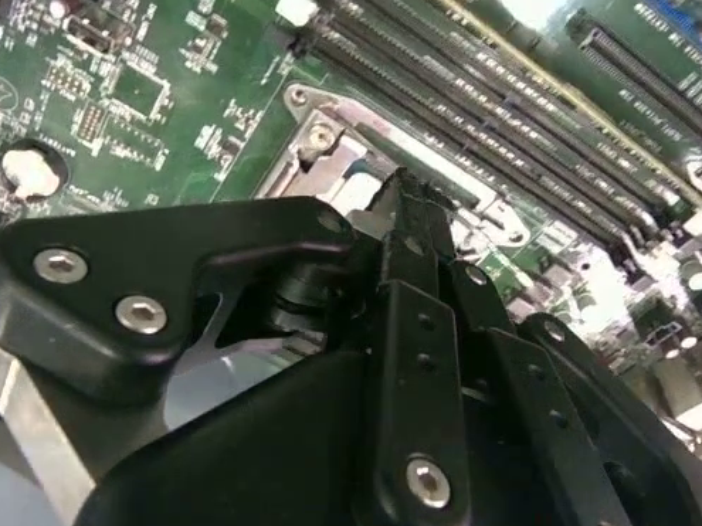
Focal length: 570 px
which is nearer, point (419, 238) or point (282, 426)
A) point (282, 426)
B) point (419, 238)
A) point (282, 426)
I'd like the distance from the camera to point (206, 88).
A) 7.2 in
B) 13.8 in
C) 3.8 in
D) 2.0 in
A) 7.2 in
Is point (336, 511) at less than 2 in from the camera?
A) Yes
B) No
B) No
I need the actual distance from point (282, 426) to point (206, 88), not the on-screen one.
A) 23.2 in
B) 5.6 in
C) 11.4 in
B) 5.6 in
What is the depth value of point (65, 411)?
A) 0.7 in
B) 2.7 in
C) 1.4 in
B) 2.7 in
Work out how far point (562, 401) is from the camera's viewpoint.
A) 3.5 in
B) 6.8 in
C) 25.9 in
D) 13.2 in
A) 3.5 in
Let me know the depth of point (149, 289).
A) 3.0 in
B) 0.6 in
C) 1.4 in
A) 3.0 in
